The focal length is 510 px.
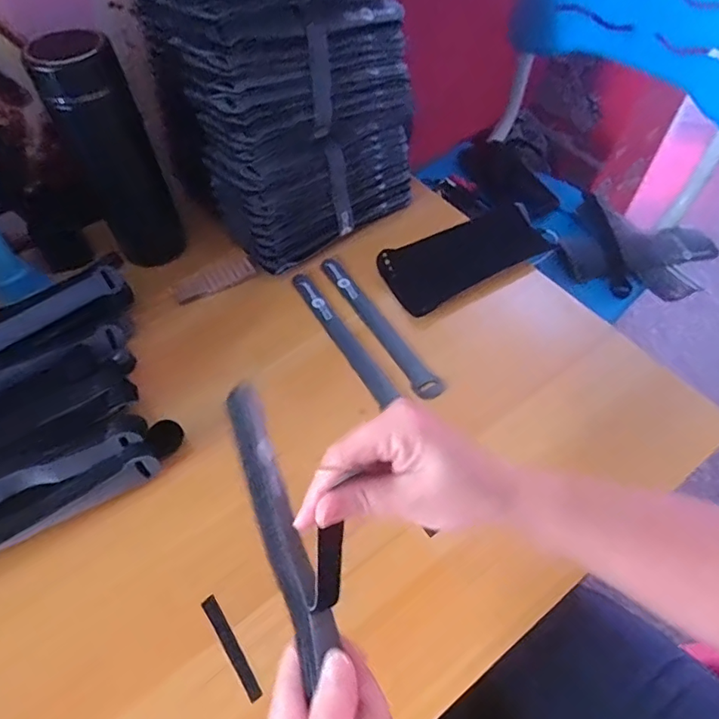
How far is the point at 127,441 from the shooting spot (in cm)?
39.7

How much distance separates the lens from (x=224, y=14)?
40.6 cm

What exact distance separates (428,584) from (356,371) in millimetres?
196

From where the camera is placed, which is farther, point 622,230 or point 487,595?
point 622,230

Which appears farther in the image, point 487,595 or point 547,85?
point 547,85

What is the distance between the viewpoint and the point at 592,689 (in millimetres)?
400

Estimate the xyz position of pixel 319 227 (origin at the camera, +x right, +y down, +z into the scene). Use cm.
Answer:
(-4.3, -14.2, 55.0)

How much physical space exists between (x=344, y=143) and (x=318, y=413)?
283 mm

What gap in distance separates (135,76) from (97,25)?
55 millimetres

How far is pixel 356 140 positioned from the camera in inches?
21.24

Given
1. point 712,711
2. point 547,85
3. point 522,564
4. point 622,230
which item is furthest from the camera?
point 547,85

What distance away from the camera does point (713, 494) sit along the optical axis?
100.8 centimetres

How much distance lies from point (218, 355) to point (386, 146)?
30.0cm

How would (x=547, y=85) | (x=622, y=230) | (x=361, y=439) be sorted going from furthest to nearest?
(x=547, y=85) → (x=622, y=230) → (x=361, y=439)

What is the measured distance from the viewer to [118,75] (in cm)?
46.8

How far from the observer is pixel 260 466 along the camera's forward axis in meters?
0.276

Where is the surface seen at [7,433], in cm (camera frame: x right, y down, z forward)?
(-29.2, 6.1, 42.4)

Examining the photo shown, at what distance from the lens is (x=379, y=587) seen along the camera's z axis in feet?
1.227

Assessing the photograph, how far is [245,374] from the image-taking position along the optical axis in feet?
1.557

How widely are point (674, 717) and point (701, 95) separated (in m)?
0.762

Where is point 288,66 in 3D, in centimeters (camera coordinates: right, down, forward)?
(-6.4, -26.2, 45.6)

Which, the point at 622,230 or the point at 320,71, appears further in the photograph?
the point at 622,230

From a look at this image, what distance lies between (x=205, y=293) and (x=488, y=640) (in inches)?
15.95
